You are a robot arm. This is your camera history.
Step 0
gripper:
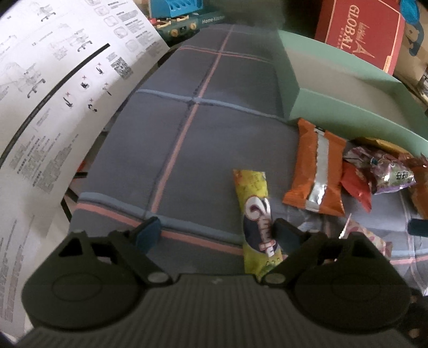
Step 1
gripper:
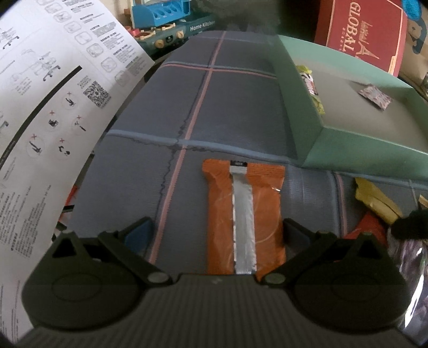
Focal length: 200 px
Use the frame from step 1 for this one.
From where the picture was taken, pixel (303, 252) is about 0.076 metres away.
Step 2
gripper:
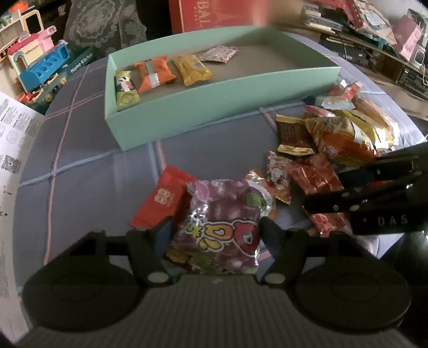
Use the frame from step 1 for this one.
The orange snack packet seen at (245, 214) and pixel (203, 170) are 0.058 metres apart.
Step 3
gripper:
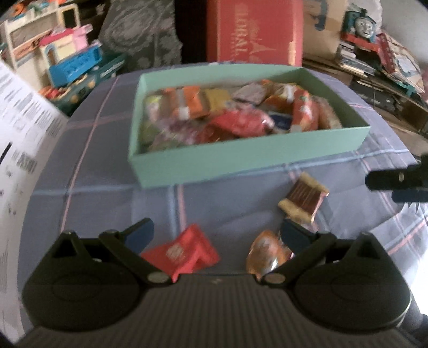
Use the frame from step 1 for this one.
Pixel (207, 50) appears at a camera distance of 0.344 metres.
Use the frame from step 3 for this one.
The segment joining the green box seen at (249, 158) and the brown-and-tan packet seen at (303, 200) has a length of 0.089 metres.
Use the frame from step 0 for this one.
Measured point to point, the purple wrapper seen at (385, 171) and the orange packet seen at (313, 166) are 0.088 metres apart.
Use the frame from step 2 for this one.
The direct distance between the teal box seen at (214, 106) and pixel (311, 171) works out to 0.141 metres.
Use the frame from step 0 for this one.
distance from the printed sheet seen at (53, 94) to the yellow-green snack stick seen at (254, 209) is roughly 0.335 metres
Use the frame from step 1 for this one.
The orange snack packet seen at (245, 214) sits 0.131 metres from the camera.
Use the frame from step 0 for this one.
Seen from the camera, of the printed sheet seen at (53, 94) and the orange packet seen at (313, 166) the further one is the printed sheet.
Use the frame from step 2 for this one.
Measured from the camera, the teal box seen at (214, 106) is 0.244 metres away.
